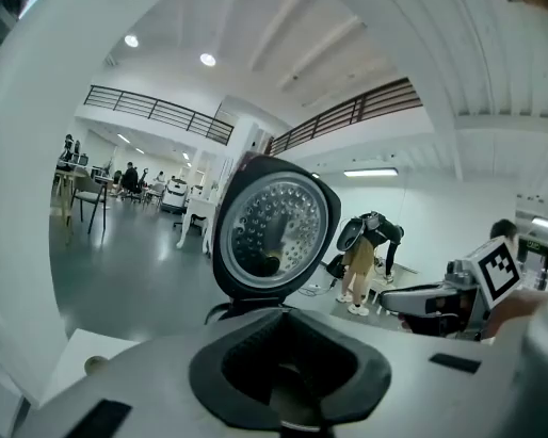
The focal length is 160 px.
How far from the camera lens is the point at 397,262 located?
227.3 cm

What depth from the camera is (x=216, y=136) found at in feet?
16.990

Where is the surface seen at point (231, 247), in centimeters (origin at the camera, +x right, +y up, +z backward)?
(-6.9, -4.6, -25.5)

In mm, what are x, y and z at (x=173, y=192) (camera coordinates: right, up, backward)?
(-2878, 798, -4210)

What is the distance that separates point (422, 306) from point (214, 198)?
260.0 cm

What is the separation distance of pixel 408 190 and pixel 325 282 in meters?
2.343

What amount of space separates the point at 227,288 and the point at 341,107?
4.014 m

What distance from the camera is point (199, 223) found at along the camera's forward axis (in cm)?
340.2

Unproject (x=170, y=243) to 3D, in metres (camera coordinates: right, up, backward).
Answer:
(-1.635, -0.360, -2.270)

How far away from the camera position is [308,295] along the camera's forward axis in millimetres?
2003

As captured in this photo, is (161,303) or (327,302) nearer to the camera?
(161,303)

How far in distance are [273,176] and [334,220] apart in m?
0.179

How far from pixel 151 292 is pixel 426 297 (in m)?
1.746

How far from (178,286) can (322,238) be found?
162.2cm

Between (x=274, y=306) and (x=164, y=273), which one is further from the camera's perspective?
(x=164, y=273)

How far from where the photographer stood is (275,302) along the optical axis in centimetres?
32.6

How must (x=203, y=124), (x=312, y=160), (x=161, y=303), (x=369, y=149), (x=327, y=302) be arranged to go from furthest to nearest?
(x=203, y=124)
(x=312, y=160)
(x=369, y=149)
(x=327, y=302)
(x=161, y=303)

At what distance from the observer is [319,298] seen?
197.6cm

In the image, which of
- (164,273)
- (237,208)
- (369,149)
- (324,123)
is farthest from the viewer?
(324,123)

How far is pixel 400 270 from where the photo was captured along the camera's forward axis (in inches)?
77.82

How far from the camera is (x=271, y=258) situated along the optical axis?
0.994ft

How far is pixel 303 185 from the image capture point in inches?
11.27

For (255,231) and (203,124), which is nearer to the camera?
(255,231)
